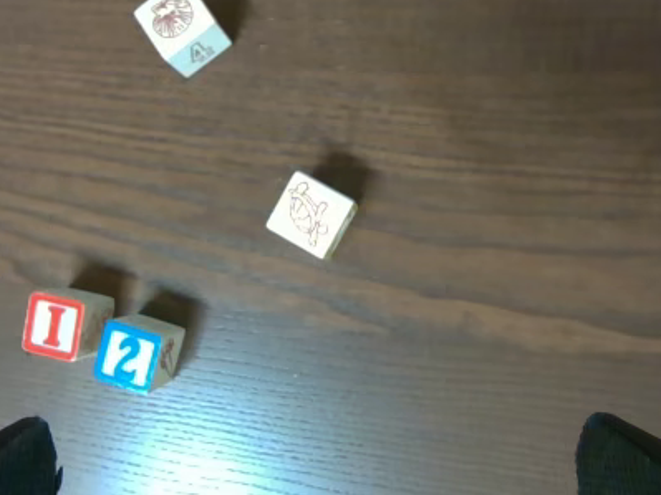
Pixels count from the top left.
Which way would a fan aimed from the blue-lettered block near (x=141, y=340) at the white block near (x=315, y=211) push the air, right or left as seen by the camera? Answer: right
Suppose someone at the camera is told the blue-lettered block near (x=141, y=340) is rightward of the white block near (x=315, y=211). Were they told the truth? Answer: no
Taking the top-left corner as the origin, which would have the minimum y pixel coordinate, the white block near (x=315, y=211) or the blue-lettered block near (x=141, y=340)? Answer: the white block
